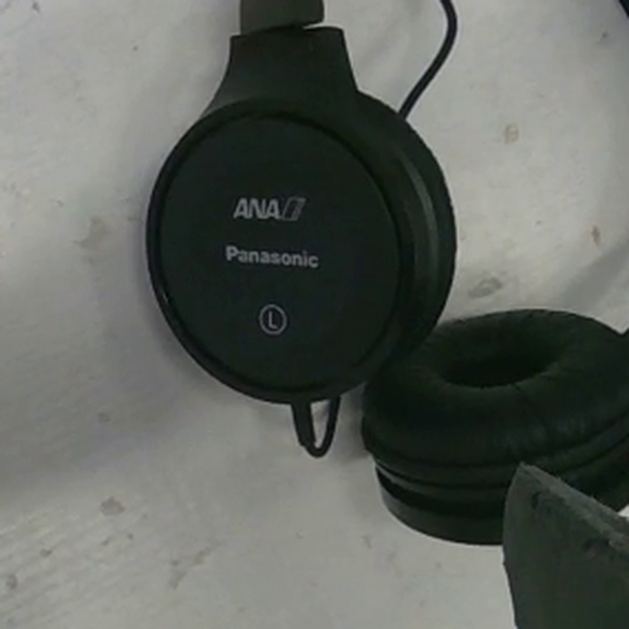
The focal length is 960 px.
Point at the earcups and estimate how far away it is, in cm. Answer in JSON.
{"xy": [296, 230], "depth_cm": 19.8}
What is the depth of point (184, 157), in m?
0.202
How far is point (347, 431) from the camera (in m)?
0.265
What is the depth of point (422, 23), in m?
0.260
